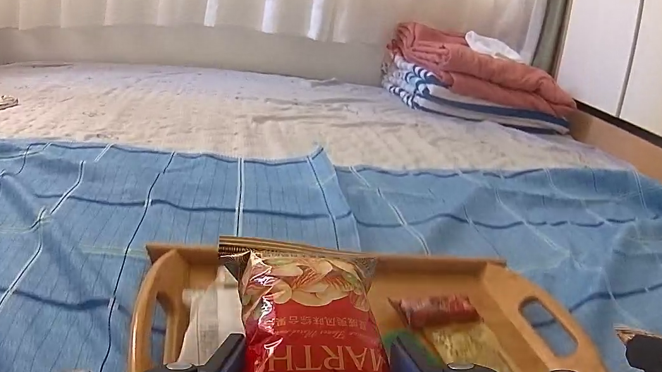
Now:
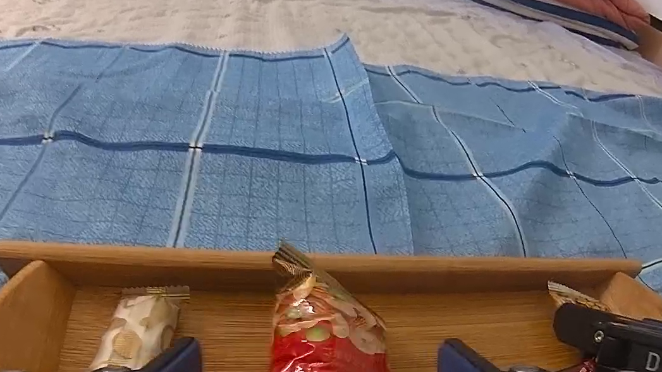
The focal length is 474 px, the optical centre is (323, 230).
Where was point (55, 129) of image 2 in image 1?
[152, 198]
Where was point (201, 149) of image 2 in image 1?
[242, 211]
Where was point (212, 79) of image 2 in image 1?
[237, 175]
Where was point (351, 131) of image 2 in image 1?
[326, 201]
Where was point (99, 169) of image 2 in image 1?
[185, 220]
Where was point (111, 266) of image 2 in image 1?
[212, 254]
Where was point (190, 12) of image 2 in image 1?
[209, 130]
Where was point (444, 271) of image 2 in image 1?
[376, 259]
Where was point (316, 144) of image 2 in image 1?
[306, 209]
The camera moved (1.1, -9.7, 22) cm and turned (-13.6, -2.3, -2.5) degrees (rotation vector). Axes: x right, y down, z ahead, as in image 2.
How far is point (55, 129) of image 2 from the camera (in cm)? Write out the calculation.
Same point in image 1: (152, 198)
Lens distortion: too large to triangulate
Estimated depth ~ 28.5 cm
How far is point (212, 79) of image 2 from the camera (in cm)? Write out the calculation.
Same point in image 1: (237, 175)
Lens distortion: too large to triangulate
Estimated depth ~ 39.5 cm
